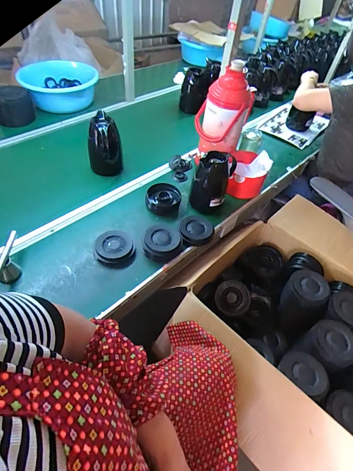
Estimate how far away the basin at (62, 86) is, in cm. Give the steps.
Endpoints: (15, 77), (99, 77)
True size ~ 41.4 cm
Size in pixels = 99 - 15 = 84 px
Focal length ~ 280 px
Distance = focal length * true size / size in pixels = 280 * 41.4 / 84 = 138.0 cm
